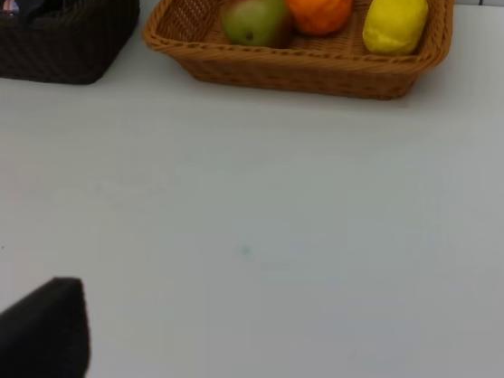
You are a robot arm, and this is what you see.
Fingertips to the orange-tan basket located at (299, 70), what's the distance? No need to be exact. 419 millimetres
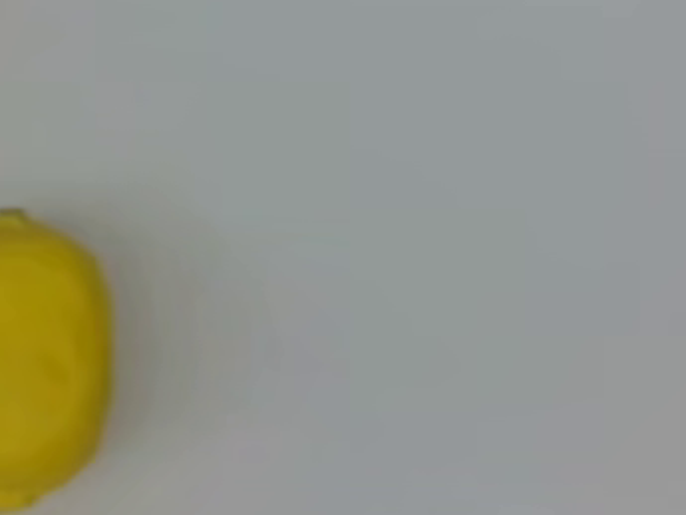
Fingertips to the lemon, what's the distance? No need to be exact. 226 millimetres
